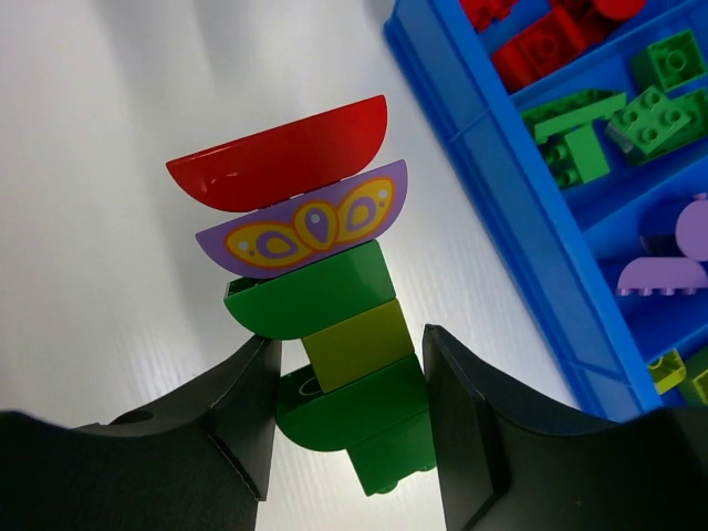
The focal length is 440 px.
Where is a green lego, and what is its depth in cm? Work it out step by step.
Location: (672, 61)
Edges: (658, 41), (677, 88)
Size in pixels = √((677 - 658)² + (88 - 41)²) = 51 px
Actual size ≈ 3.3 cm
Depth = focal length · actual size / size in pixels = 440 · 3.3 / 51 = 28.5 cm
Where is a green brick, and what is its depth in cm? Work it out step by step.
Location: (653, 118)
Edges: (629, 103), (664, 144)
Size in pixels = √((664 - 629)² + (144 - 103)²) = 54 px
Actual size ≈ 3.3 cm
Depth = focal length · actual size / size in pixels = 440 · 3.3 / 54 = 26.9 cm
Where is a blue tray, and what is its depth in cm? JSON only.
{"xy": [551, 235], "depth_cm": 21.8}
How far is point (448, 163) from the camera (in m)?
0.286
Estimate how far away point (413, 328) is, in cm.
28.5
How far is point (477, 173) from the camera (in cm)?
26.7
